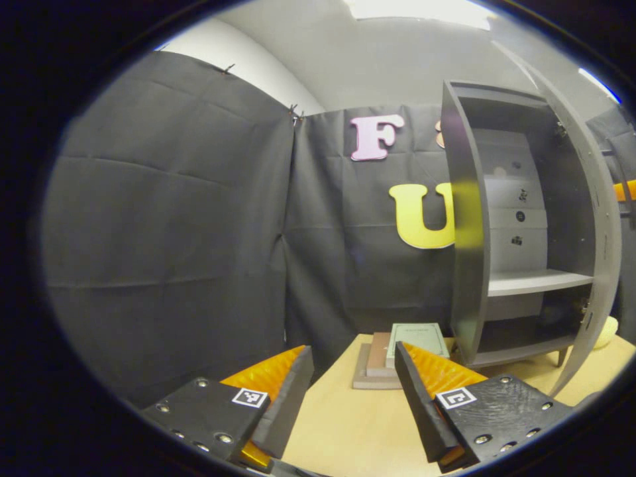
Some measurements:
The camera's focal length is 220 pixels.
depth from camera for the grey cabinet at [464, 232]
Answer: about 49.3 cm
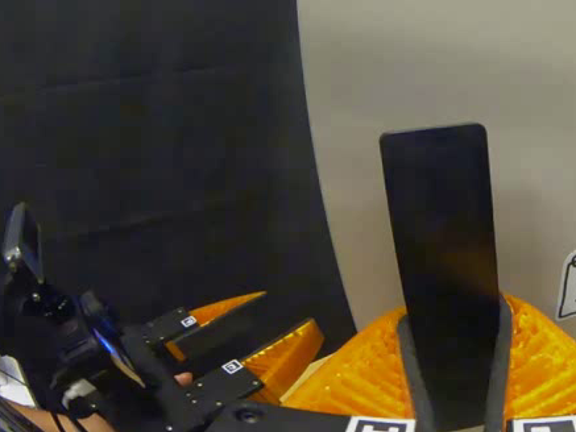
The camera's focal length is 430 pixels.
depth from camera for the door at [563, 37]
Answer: about 11.0 cm
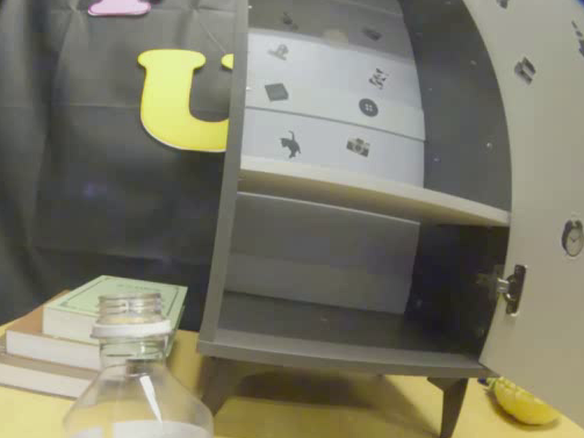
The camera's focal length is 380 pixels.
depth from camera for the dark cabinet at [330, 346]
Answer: about 43.0 cm
